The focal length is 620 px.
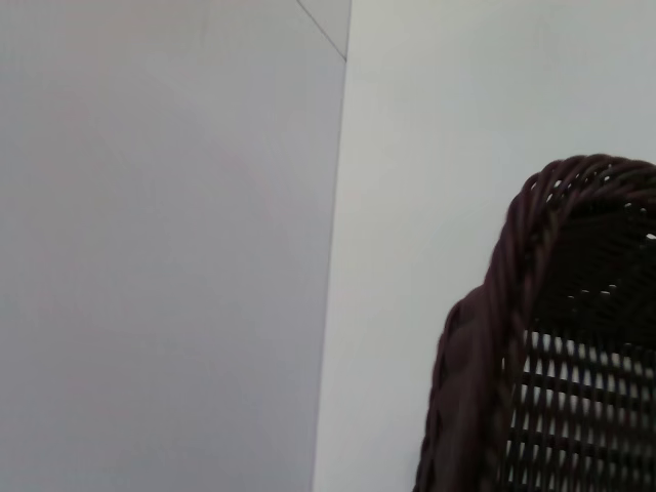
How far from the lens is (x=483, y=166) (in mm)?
440

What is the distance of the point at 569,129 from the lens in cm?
42.6

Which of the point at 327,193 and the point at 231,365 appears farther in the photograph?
the point at 327,193

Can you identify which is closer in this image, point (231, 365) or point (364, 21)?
point (231, 365)

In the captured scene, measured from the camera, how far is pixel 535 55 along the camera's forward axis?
447 millimetres

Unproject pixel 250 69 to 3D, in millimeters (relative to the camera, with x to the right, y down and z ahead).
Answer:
(-43, -111, 385)

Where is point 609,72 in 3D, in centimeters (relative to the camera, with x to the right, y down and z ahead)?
(19.5, -12.0, 42.7)

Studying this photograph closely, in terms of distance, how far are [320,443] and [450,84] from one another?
270 mm

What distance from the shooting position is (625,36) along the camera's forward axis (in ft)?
1.412

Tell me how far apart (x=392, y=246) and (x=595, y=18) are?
0.700ft

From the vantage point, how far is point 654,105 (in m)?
0.409

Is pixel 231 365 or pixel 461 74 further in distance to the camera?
pixel 461 74

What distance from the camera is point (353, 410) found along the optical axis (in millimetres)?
410

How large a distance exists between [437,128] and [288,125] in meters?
0.110

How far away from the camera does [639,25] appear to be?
0.430 meters

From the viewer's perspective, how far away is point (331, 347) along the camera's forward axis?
43.0 cm

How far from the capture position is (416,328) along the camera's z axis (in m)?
0.417

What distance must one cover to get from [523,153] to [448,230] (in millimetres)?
74

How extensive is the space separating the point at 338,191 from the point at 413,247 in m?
0.076

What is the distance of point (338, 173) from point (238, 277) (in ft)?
0.500

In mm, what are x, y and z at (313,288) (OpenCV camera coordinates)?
(-6, 28, 432)
